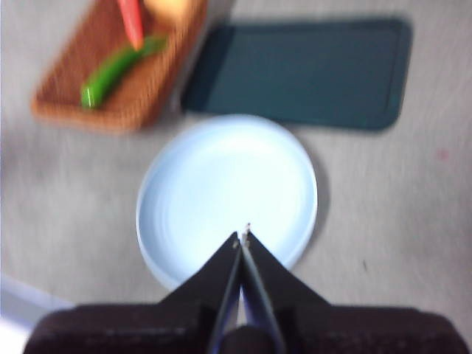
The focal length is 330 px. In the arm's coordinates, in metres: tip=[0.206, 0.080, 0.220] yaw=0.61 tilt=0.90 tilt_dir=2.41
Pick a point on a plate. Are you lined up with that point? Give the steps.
Plate: at (192, 222)
Spot straight below the gripper: (305, 317)
Error right in the picture ~ -0.117 m
Error up in the picture ~ 0.100 m
Picture right, in the arm's axes = (cos(yaw), sin(yaw)) = (cos(0.61), sin(0.61)) = (0.820, 0.573)
Picture up, in the arm's axes = (-sin(yaw), cos(yaw)) = (-0.573, 0.820)
Move = error right * picture right + error up * picture up = -0.117 * (0.820, 0.573) + 0.100 * (-0.573, 0.820) = (-0.153, 0.015) m
Goal = tip + move = (0.206, 0.080) + (-0.153, 0.015) = (0.053, 0.095) m
Distance to move = sqrt((-0.153)**2 + 0.015**2) = 0.154 m
Lined up (within 0.02 m)? 0.154 >= 0.02, so no
